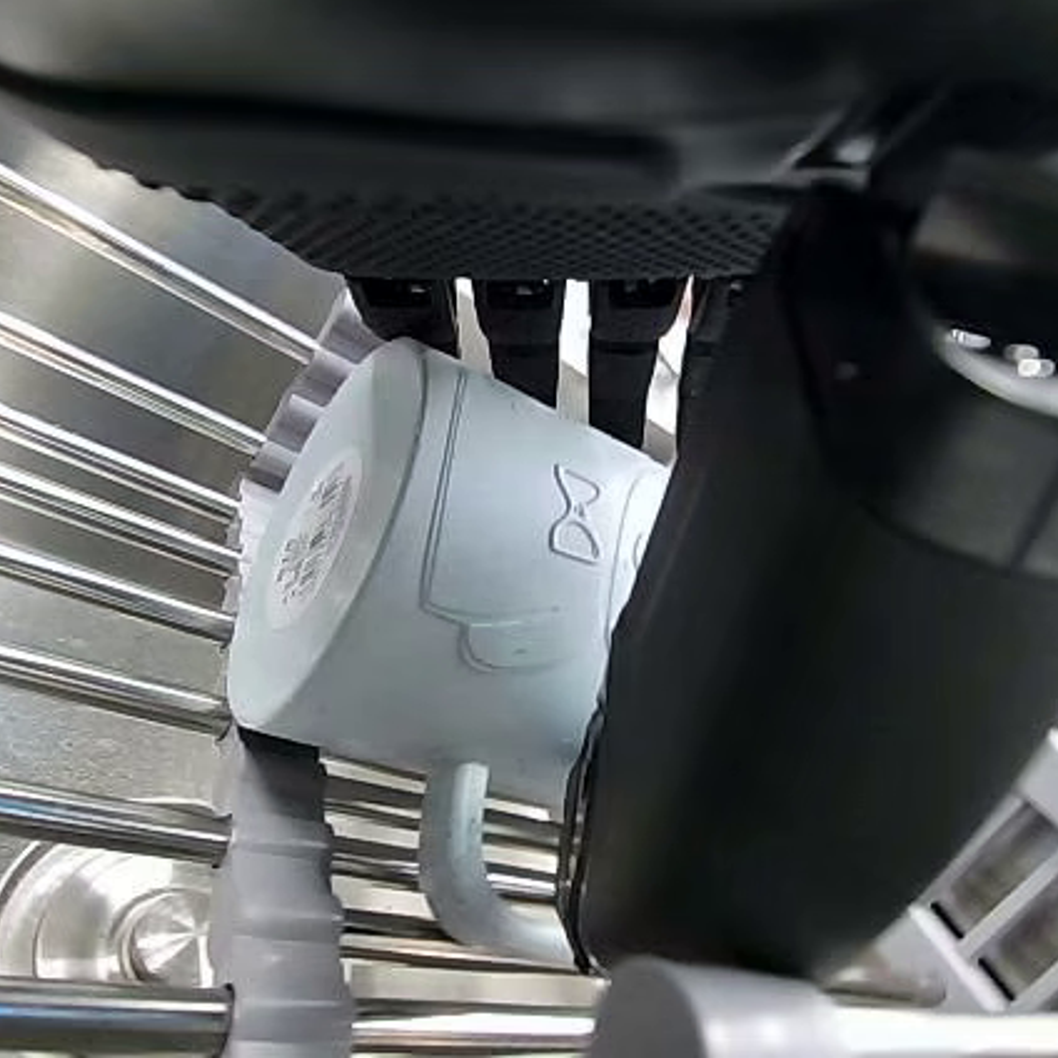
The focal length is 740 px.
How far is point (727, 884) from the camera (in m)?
0.062
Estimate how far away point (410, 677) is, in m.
0.093
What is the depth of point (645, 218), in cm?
6.5
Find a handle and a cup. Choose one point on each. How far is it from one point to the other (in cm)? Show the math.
Handle: at (470, 872), depth: about 10.0 cm
Cup: at (435, 572), depth: about 9.1 cm
Offset across the image: about 4.2 cm
Depth offset = 10.0 - 9.1 = 0.9 cm
Total distance = sqrt(offset across the image^2 + depth offset^2) = sqrt(4.2^2 + 0.9^2) = 4.3 cm
